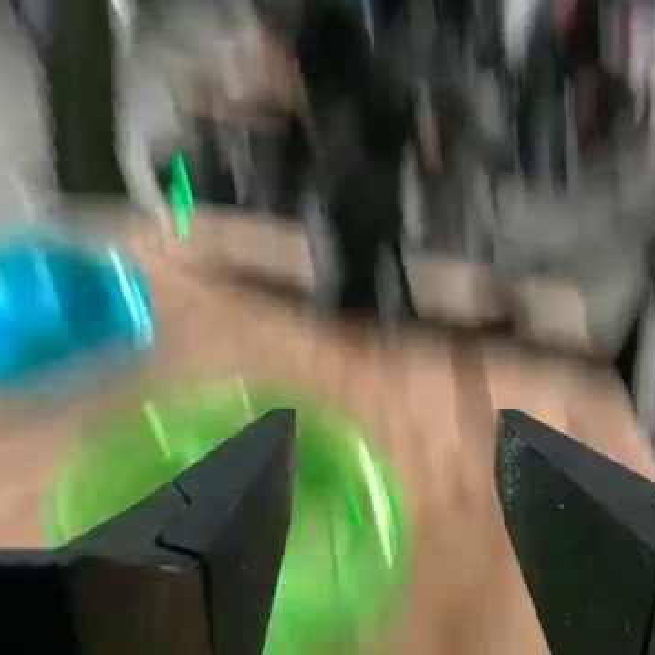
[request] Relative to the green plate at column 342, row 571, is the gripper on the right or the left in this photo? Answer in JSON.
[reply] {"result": "right"}
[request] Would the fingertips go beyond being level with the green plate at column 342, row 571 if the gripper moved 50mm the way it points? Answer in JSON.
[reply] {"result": false}
